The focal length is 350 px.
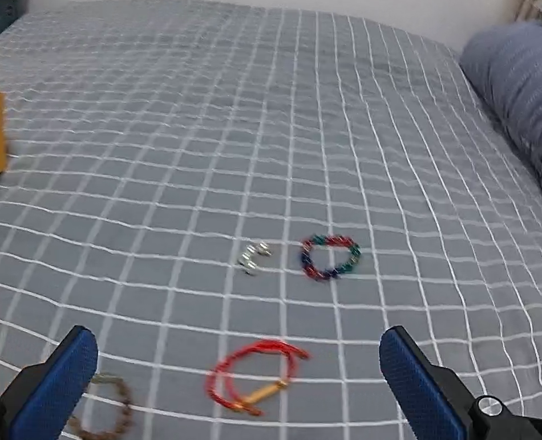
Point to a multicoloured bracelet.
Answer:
[330, 256]

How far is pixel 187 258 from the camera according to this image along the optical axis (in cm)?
33.1

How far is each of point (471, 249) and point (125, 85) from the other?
2.132ft

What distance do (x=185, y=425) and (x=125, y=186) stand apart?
28.5 cm

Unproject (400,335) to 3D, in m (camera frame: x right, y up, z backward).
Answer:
(0.040, -0.035, -0.098)

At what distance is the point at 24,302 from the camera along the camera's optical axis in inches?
10.20

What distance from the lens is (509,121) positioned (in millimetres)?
662

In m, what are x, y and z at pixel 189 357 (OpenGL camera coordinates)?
(-0.063, -0.109, -0.257)

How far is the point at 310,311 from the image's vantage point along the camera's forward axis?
30.7cm

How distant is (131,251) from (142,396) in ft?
0.486

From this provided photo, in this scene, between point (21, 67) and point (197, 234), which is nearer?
point (197, 234)

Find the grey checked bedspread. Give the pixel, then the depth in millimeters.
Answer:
[233, 118], 548 millimeters

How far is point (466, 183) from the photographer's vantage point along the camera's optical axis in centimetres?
52.0

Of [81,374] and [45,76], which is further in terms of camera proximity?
[45,76]

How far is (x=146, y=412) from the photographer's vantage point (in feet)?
0.724

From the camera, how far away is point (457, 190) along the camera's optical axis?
0.499 metres

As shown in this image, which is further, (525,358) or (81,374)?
(525,358)

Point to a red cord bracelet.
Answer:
[253,379]

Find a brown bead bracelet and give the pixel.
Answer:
(105, 419)

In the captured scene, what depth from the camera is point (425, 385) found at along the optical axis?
0.256 ft

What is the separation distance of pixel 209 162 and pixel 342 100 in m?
0.342
